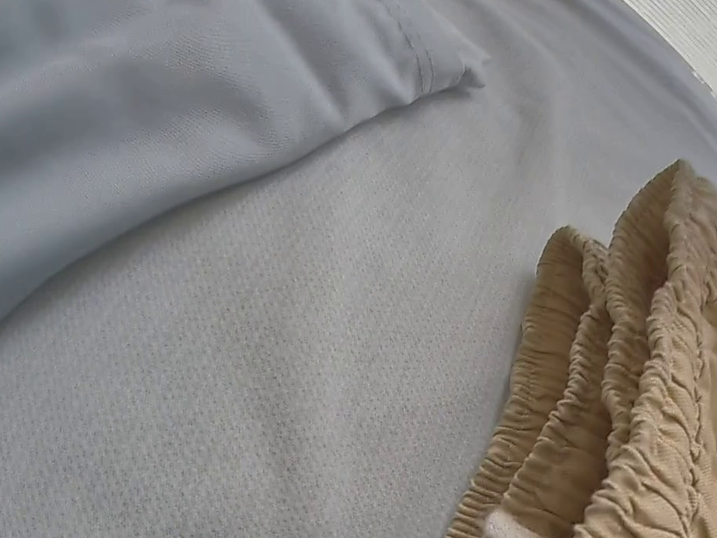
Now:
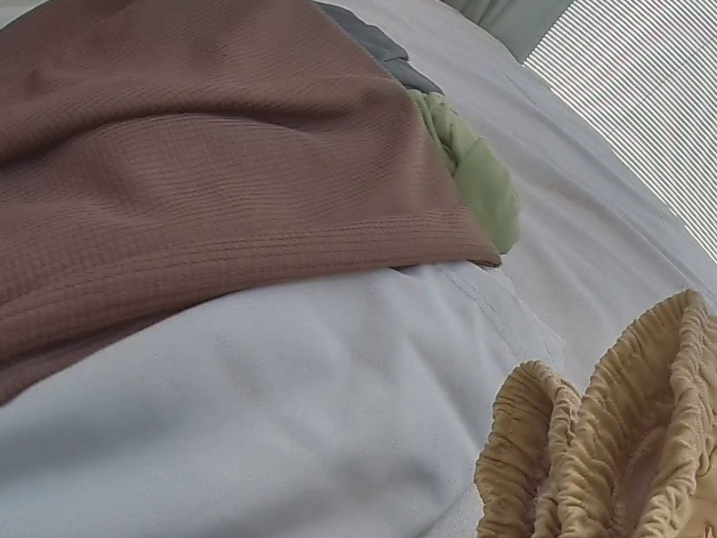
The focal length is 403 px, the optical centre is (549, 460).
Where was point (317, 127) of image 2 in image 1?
out of view
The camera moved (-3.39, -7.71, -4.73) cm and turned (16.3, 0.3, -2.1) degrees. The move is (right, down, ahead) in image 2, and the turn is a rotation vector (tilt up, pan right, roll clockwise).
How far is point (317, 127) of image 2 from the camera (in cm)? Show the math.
In image 1: out of view, so can't triangulate
Depth ≈ 12.3 cm
